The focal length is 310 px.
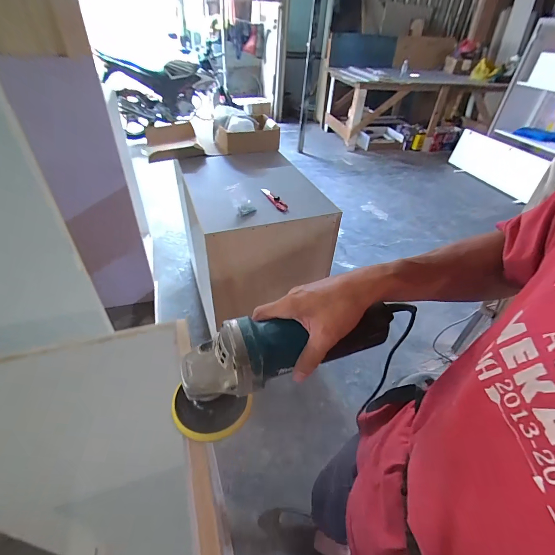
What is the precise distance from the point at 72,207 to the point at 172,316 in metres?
0.699

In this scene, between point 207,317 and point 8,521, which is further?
point 207,317

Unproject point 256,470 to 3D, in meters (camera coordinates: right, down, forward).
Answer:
(-0.081, 0.742, 1.177)

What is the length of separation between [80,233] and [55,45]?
74.2cm

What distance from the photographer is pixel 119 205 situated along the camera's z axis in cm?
146.5

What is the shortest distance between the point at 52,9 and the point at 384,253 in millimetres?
2090

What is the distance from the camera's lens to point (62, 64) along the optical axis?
1027 millimetres

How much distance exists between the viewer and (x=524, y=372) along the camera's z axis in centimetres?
21.7

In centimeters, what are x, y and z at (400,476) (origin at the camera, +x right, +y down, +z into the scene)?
(14.7, 23.8, 36.5)

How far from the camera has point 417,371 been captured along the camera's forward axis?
1538mm

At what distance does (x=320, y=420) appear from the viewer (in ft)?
4.365

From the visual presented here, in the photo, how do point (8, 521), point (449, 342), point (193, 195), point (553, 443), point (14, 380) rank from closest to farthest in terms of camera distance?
point (553, 443) < point (14, 380) < point (8, 521) < point (193, 195) < point (449, 342)

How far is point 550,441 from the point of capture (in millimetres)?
197

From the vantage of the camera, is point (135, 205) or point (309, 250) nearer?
point (309, 250)

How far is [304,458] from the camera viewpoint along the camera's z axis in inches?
48.81

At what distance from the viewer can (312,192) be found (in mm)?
1124

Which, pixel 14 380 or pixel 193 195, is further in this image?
pixel 193 195

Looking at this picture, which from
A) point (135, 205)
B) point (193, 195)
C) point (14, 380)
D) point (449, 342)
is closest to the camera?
point (14, 380)

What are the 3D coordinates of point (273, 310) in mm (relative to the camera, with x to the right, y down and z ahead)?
(-5, 38, 357)

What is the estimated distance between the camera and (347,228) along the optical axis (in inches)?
95.97

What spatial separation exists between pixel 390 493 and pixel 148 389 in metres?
0.574

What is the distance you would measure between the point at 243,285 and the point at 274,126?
2.741 feet

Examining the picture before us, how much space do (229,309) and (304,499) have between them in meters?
0.760
